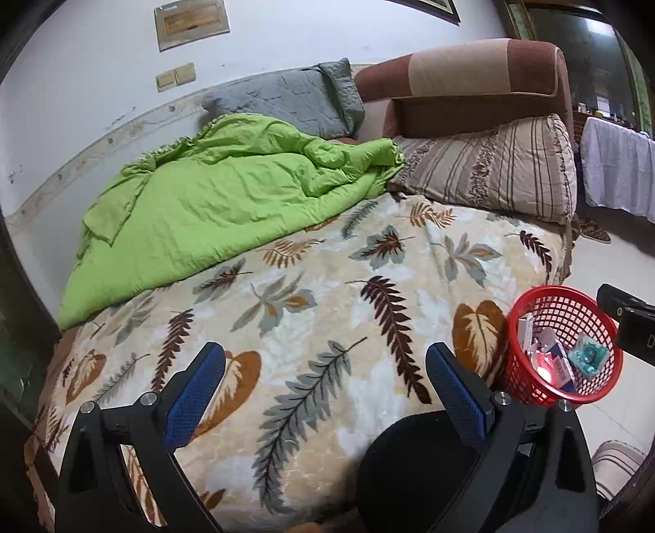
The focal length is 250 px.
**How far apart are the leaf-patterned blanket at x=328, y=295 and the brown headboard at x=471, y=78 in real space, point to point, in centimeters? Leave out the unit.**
81.0

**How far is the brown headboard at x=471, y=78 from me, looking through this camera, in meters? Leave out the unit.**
0.521

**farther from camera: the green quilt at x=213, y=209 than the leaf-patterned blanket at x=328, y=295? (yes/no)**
yes

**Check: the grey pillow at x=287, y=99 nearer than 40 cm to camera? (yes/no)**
no

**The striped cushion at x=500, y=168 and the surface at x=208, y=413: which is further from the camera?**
striped cushion at x=500, y=168

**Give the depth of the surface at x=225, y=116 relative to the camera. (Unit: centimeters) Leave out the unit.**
74.6

